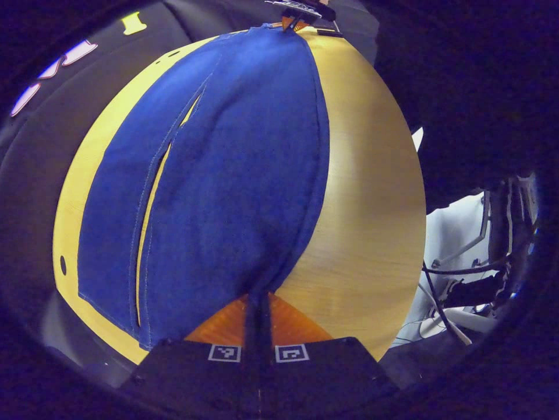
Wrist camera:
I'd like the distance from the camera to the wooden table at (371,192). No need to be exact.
That's 150 millimetres.
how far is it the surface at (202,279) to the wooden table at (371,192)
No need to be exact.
I'd say 171 millimetres.
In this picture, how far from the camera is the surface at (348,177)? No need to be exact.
It's 156 millimetres away.
